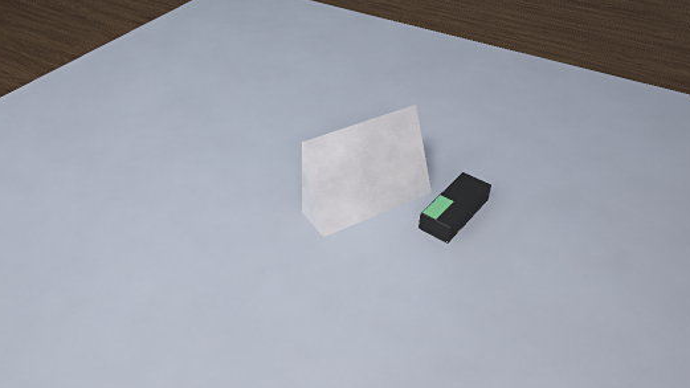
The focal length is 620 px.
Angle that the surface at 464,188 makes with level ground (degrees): 0
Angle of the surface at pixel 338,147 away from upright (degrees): 25
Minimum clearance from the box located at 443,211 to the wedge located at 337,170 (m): 0.015
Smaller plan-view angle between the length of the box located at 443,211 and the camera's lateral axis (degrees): 53
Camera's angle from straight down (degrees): 50
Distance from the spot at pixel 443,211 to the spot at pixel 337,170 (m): 0.089
